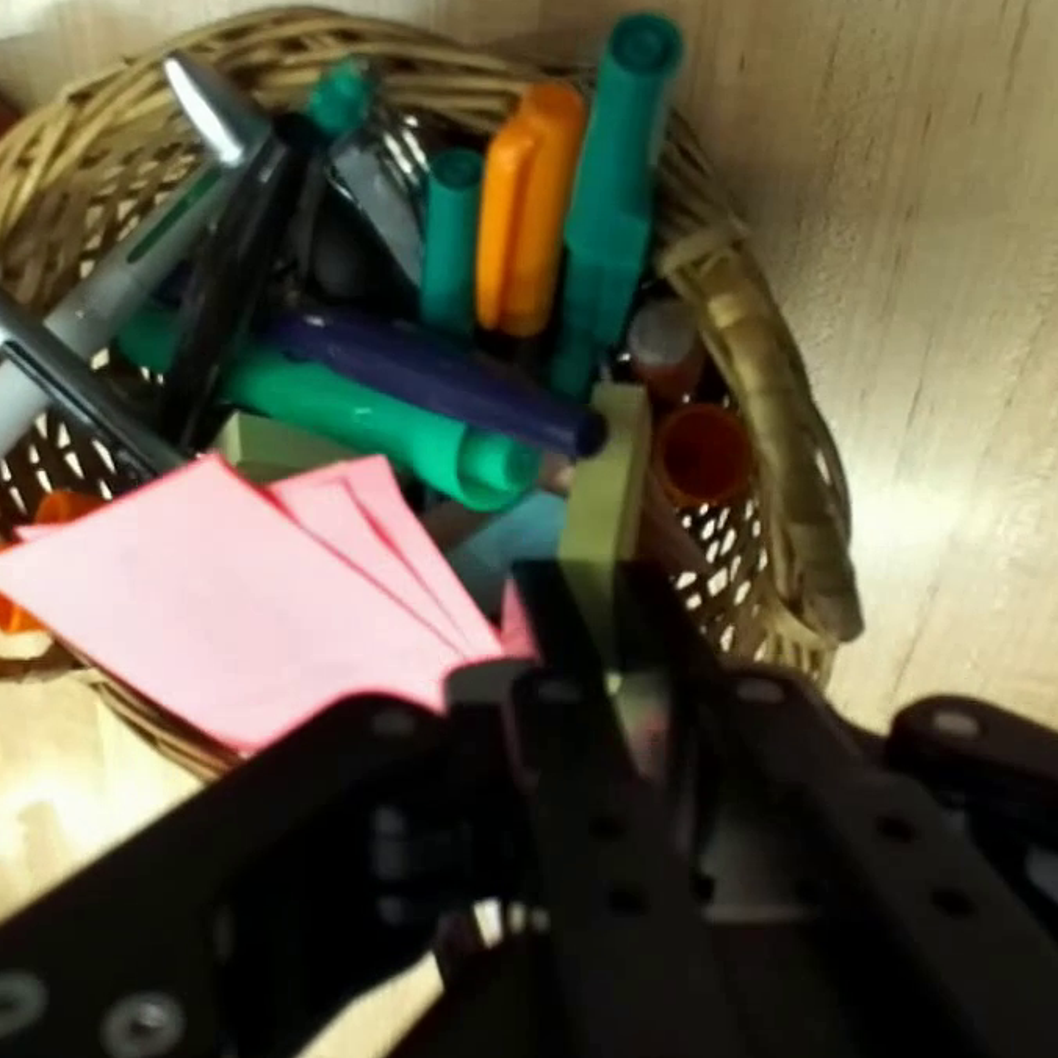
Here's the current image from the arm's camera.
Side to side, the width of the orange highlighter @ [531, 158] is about 1.1 centimeters.
